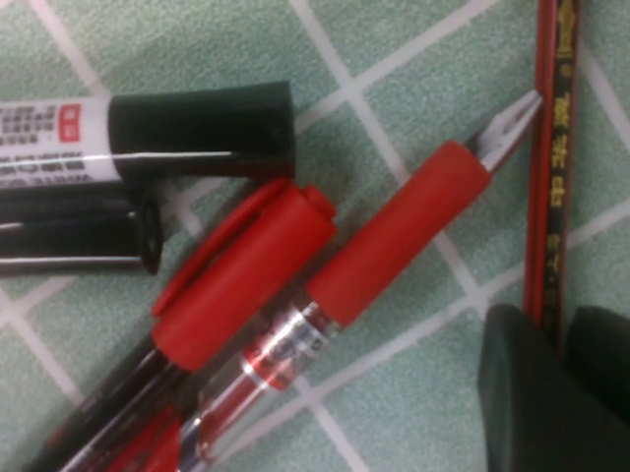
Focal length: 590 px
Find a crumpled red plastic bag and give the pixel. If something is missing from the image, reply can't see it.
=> can't see it
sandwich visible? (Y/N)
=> N.
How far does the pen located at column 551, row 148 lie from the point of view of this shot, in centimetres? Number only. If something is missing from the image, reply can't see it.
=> 11.2
